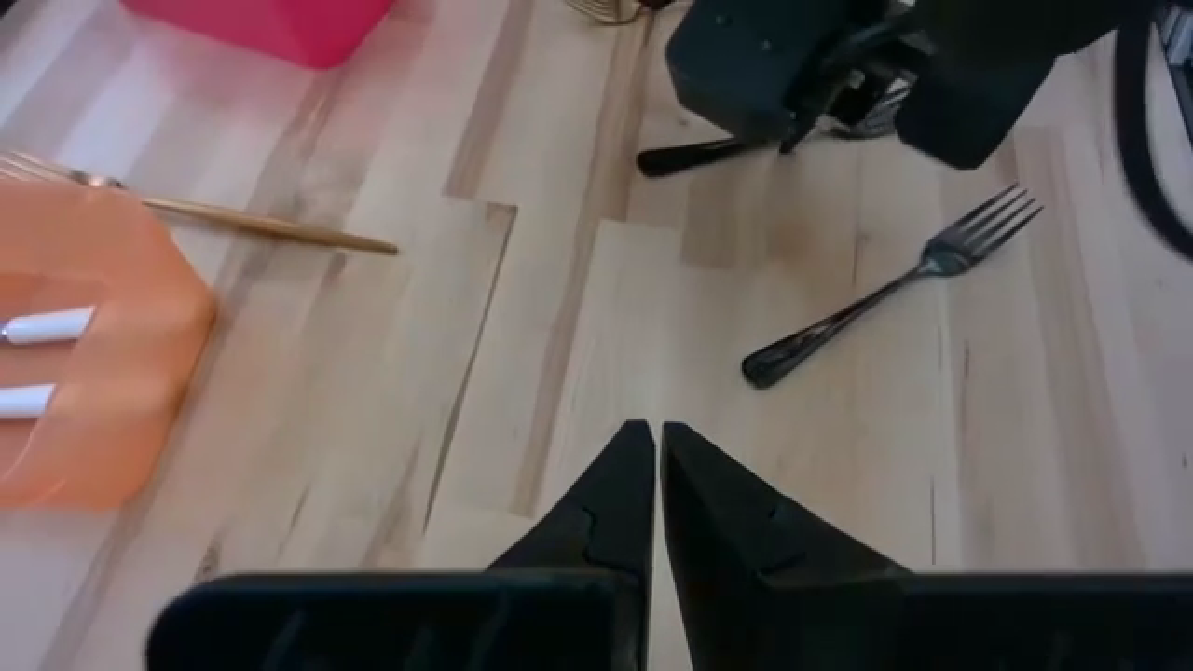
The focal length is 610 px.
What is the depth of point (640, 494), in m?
0.07
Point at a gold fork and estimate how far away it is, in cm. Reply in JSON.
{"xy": [345, 241], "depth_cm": 31.0}
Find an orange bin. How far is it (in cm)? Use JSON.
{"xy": [88, 252], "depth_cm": 28.7}
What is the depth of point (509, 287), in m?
0.30
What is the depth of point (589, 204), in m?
0.32
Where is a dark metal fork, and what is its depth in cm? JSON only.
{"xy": [962, 245], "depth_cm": 30.5}
